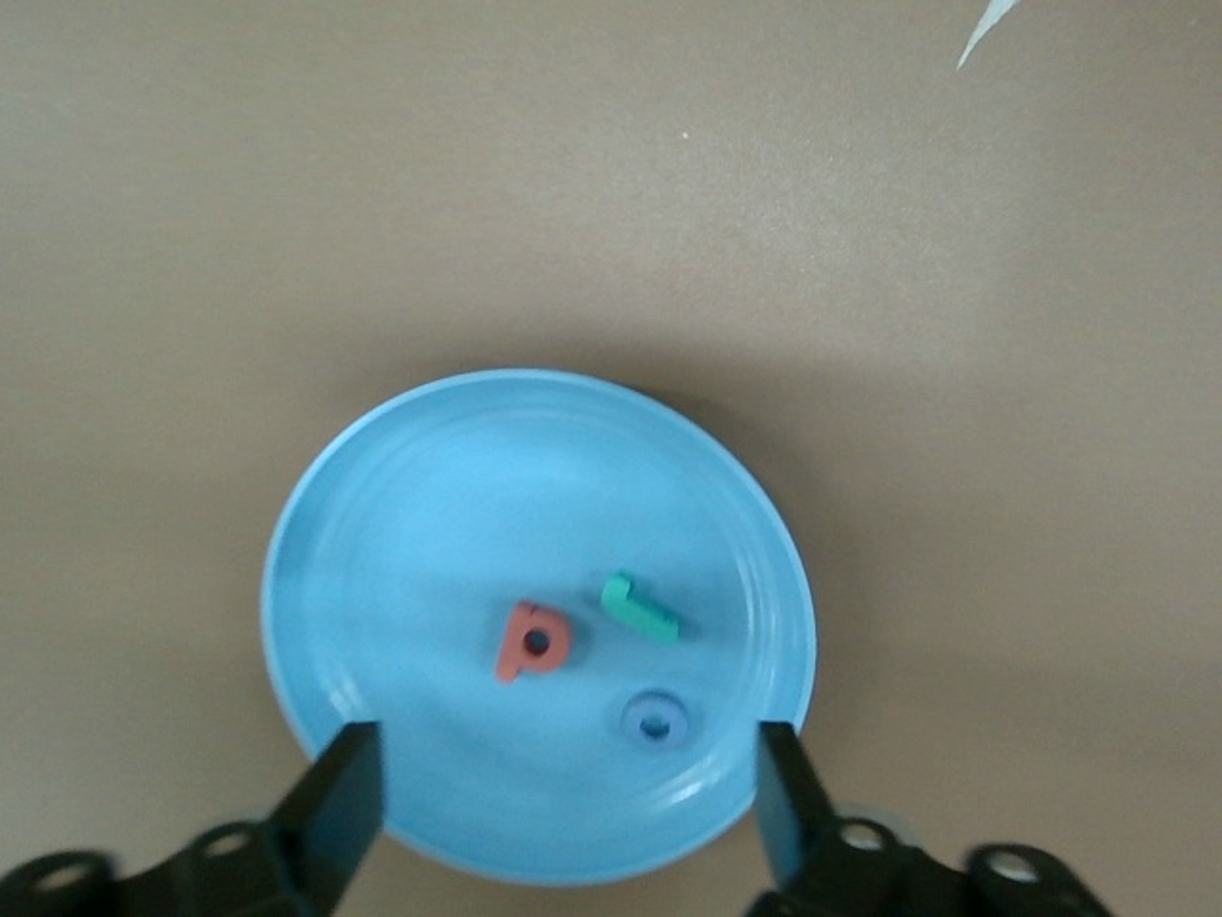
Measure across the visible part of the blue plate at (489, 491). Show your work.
Actual size ≈ 19.5 cm
Edge pixels: (345, 432), (738, 816)
Size in the image = √((738 - 345)² + (816 - 432)²) = 549 px
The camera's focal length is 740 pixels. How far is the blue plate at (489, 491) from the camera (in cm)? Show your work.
Depth = focal length × actual size / size in the image = 740 × 19.5 / 549 = 26.3 cm
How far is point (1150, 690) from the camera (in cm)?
27.3
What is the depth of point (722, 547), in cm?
26.4
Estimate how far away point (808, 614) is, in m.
0.247
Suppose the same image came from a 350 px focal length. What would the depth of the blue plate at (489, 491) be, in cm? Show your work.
Depth = focal length × actual size / size in the image = 350 × 19.5 / 549 = 12.4 cm
